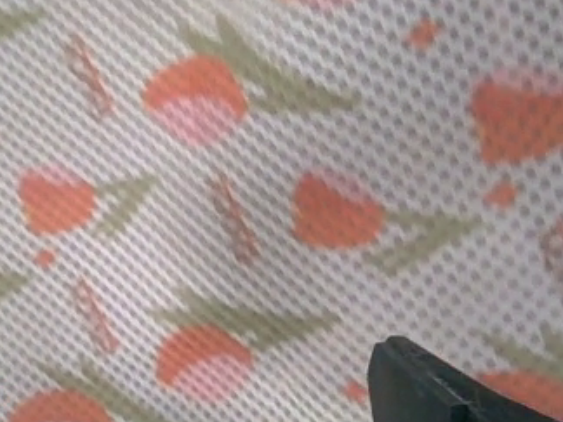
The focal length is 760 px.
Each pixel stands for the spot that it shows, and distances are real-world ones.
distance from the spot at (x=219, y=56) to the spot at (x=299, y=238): 0.05 m
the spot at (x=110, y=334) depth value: 0.18 m
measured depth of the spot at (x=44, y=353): 0.19 m
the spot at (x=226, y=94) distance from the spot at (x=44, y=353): 0.08 m
